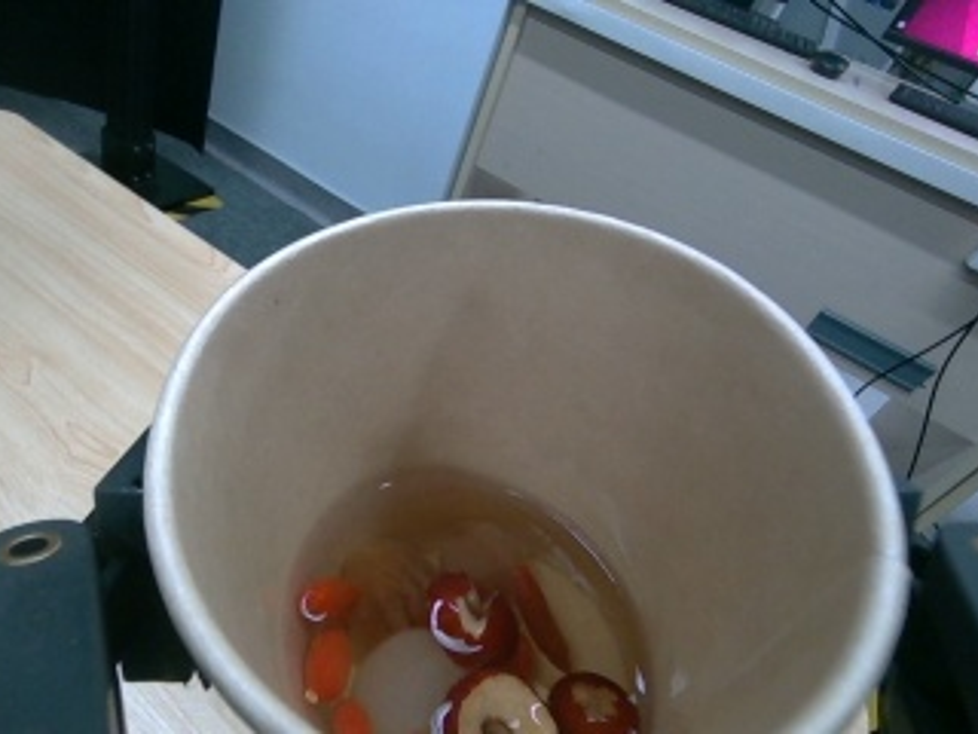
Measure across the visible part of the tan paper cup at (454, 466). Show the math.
Physical span ≈ 7.6 cm
Edge pixels: (151, 464), (884, 470)
Span in the image = sqrt((884 - 151)^2 + (470 - 464)^2) = 733 px
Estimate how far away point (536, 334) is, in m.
0.114
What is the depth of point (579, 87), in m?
1.326
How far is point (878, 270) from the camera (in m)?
1.165
